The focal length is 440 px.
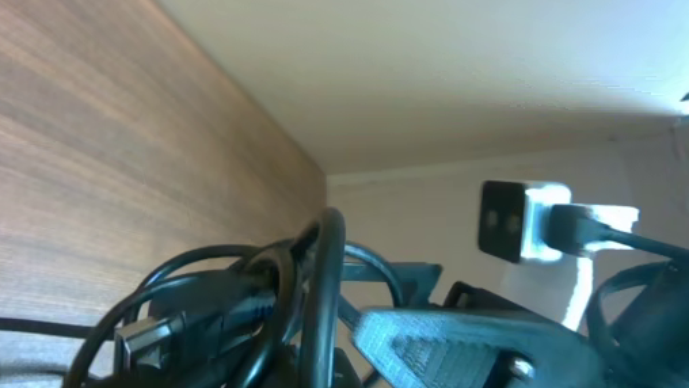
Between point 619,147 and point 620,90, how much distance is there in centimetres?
18.7

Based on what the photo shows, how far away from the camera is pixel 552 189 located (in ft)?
0.726

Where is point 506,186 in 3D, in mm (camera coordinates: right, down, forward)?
(85, -4, 238)

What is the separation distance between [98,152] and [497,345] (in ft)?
1.375

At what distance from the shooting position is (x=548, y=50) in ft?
2.209

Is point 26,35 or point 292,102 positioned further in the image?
point 292,102

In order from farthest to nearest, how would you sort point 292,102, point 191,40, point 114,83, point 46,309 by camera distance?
point 292,102 → point 191,40 → point 114,83 → point 46,309

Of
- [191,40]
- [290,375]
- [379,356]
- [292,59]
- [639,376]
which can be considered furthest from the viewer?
[292,59]

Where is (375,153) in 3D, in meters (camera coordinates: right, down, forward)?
(0.066, -0.088, 0.990)

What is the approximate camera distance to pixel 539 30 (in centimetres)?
63.1

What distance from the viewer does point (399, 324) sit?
15.0cm

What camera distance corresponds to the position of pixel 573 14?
60.3cm

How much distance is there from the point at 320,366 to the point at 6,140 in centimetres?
39.0

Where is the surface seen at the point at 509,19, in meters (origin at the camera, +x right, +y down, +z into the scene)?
(0.218, -0.232, 0.608)

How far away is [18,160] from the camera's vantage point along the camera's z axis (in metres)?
0.350

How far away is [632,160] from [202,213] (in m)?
0.833

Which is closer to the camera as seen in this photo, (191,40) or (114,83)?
(114,83)

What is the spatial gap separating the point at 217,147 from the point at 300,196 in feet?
1.011

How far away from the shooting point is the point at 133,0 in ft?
1.663

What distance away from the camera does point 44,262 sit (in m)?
0.360

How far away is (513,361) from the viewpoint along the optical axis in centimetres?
15.9

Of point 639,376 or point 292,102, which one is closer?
point 639,376

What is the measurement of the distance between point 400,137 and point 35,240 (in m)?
0.693
